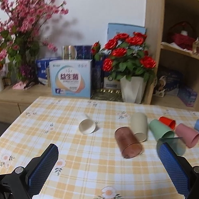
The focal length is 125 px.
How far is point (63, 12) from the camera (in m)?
0.61
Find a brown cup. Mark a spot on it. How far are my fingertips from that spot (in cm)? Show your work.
Where the fingertips would meet: pixel (107, 140), depth ~ 13.1 cm
Brown cup: pixel (128, 142), depth ~ 35.5 cm
Ahead = object depth - fingertip depth = 35.5 - 13.1 = 22.4 cm
Right of the fingertips ~ 6.1 cm
Down from the fingertips ~ 6.7 cm
Straight-line distance = sqrt(ahead**2 + right**2 + down**2) = sqrt(22.4**2 + 6.1**2 + 6.7**2) = 24.2 cm
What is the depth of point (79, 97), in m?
0.81
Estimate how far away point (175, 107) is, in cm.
76.5
